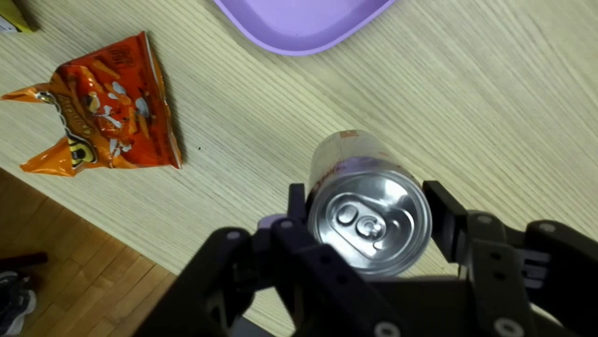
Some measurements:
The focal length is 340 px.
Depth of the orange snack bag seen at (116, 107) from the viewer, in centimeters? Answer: That's 27.4 centimeters.
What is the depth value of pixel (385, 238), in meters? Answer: Close to 0.154 meters.
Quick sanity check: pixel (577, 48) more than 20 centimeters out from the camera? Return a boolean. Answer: true
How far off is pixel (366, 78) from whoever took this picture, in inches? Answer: Somewhere near 12.1 inches.
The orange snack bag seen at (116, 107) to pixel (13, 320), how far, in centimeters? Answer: Estimated: 131.8 centimeters.
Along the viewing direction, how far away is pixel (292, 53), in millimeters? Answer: 269 millimeters or so.
